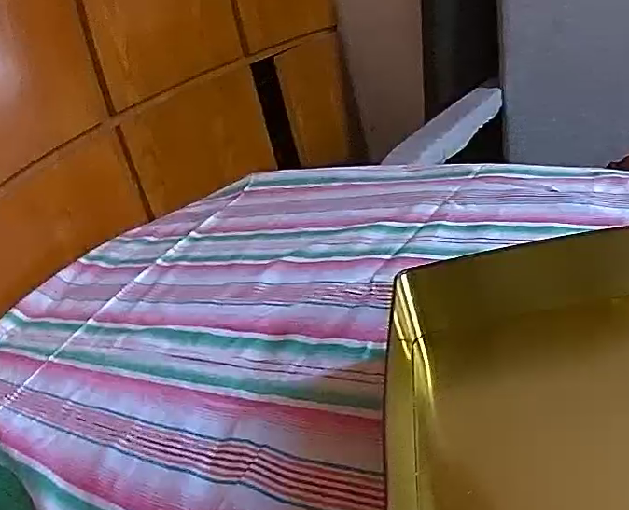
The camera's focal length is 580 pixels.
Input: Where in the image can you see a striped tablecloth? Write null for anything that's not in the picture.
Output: (202, 342)
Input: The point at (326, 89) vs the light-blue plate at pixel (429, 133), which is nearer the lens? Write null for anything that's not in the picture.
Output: null
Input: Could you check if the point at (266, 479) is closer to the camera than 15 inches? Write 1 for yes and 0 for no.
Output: 1
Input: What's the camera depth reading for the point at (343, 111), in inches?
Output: 58.2 inches
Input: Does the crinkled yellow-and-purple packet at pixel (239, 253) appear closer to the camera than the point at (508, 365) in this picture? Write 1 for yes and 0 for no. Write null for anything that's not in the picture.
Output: null
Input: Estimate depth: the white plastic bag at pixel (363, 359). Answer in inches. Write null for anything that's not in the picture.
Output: null
